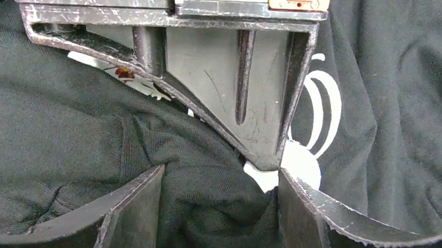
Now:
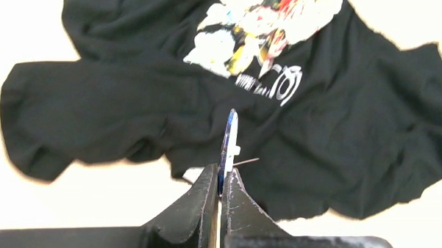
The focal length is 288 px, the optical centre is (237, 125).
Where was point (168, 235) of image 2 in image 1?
on the gripper
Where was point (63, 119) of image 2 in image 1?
out of view
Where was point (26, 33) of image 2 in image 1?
out of view
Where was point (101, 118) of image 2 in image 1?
out of view
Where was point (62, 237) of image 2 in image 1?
on the gripper
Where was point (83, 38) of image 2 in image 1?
out of view
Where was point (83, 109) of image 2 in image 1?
out of view
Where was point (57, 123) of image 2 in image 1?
out of view
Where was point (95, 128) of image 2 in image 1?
out of view
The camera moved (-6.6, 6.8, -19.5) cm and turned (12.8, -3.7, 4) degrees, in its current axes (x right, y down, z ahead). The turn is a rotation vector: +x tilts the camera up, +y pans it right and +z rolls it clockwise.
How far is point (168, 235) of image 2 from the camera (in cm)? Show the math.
In image 1: it moves with the camera, so can't triangulate
Depth by eye ≈ 6.6 cm
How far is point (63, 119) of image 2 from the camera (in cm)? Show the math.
In image 1: out of view, so can't triangulate
Depth by eye ≈ 29.5 cm
